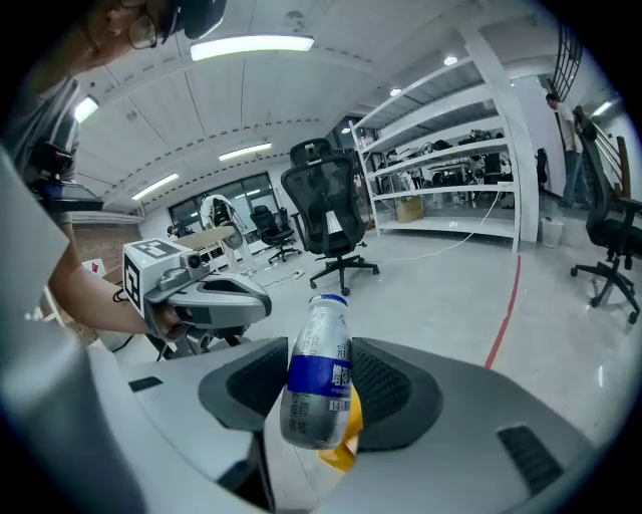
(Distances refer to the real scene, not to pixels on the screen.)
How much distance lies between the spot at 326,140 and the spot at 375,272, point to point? The distance is about 46.6 inches.
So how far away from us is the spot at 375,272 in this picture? It's 54.9 inches away.
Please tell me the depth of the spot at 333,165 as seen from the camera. About 36.9 inches.
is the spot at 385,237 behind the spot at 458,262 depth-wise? Yes.
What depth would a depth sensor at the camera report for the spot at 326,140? Estimated at 35.4 inches.
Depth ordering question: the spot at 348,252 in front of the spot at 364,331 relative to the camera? No.
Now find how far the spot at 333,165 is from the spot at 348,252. Roughly 26.3 inches.
